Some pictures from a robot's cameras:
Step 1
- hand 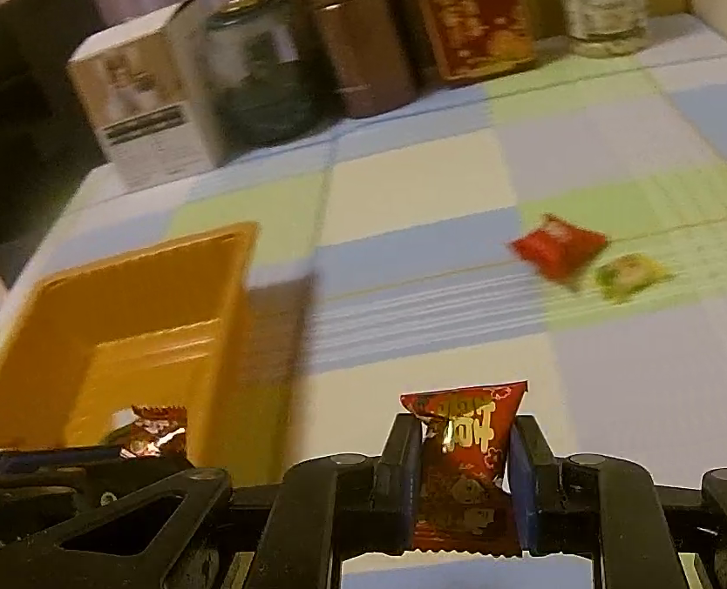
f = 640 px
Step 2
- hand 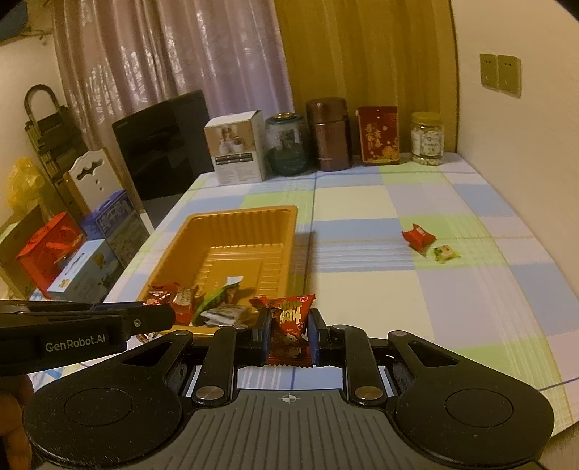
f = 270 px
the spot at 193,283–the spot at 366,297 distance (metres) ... 0.285
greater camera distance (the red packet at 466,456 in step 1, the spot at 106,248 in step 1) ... spot at 106,248 in step 1
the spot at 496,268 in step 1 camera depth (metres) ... 0.449
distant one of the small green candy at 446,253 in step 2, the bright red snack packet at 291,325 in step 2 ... small green candy
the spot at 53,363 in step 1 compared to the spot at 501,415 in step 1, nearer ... spot at 501,415 in step 1
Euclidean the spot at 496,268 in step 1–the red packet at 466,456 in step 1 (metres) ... 0.328
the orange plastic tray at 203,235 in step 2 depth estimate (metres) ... 0.507
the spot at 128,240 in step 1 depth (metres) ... 0.679
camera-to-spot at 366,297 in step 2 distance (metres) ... 0.363
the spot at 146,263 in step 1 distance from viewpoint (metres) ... 0.499
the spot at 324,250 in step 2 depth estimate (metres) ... 0.463
